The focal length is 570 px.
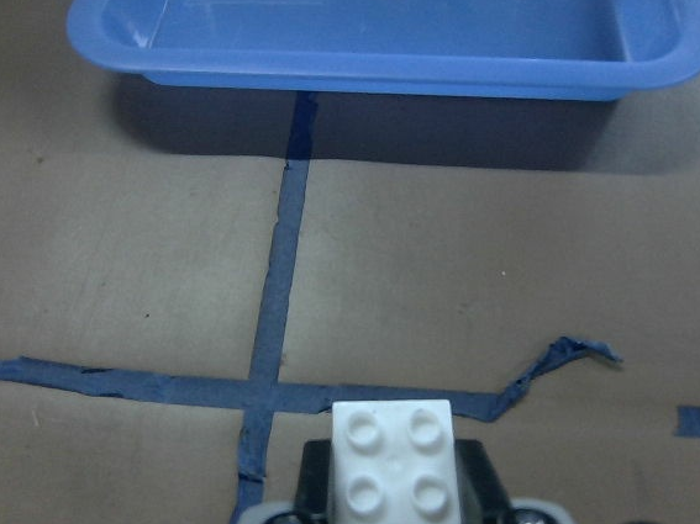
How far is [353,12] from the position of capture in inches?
11.15

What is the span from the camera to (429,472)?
0.147 metres

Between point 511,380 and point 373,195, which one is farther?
point 373,195

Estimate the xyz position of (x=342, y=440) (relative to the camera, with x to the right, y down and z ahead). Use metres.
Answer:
(-0.002, 0.047, 0.151)

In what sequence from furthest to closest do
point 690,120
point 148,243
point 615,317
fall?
1. point 690,120
2. point 148,243
3. point 615,317

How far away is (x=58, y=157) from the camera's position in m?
0.246

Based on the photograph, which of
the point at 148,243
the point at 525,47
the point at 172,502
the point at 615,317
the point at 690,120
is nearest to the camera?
the point at 172,502

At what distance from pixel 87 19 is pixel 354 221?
140 mm

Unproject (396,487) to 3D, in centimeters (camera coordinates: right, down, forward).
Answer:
(1.2, 5.8, 14.7)

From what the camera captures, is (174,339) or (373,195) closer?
(174,339)

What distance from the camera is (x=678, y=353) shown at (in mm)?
195

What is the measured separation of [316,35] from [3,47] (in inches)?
6.10

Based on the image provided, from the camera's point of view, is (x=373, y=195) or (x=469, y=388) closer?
(x=469, y=388)

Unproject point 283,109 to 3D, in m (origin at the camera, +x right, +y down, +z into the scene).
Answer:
(-0.029, -0.067, 0.254)

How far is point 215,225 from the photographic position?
227mm

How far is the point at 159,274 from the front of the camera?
0.217m

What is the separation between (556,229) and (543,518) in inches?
5.17

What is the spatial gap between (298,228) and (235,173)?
39 millimetres

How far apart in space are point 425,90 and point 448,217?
0.193ft

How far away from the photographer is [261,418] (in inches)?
7.45

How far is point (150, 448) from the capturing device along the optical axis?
186mm

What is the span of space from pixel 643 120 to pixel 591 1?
77 millimetres

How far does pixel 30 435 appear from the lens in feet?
0.621
